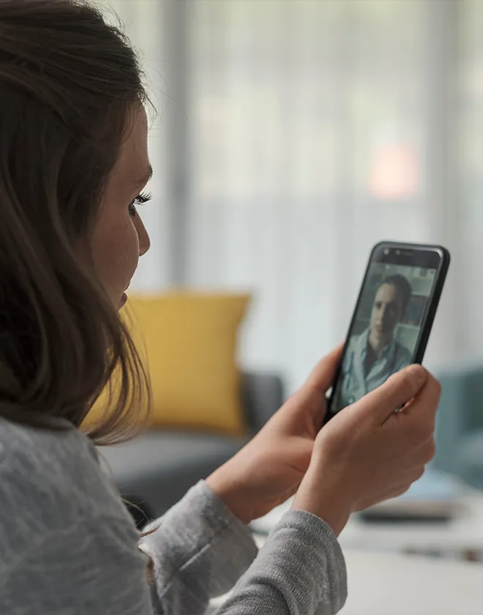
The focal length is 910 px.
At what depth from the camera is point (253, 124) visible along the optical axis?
3.71 m

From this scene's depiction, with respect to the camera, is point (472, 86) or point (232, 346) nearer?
point (232, 346)

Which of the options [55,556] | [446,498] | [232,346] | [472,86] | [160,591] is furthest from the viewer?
[472,86]

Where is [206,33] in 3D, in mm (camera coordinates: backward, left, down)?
(-3760, 147, -1132)

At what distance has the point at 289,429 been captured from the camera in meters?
0.92

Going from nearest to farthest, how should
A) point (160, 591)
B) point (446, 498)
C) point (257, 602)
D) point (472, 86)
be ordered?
point (257, 602), point (160, 591), point (446, 498), point (472, 86)

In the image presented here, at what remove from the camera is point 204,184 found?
12.4ft

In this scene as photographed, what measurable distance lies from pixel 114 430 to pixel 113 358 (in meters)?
0.13

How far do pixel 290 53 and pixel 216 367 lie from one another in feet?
4.85

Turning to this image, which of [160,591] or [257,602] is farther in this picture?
[160,591]

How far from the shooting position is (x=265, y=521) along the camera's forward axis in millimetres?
1756

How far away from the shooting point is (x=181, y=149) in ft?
12.5

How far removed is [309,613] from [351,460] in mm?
135

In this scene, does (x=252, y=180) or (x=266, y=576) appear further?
(x=252, y=180)

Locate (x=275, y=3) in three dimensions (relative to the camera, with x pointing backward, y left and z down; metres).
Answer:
(-3.67, -0.14, -1.22)

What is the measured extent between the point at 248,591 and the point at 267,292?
10.1 feet

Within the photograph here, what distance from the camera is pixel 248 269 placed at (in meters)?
3.73

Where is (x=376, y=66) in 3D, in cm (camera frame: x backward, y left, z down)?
(-359, -53, -95)

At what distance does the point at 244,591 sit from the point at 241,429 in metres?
2.26

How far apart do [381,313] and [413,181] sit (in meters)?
2.78

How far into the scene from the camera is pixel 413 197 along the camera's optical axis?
11.8 feet

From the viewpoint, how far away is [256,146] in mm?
3711

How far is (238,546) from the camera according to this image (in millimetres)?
839
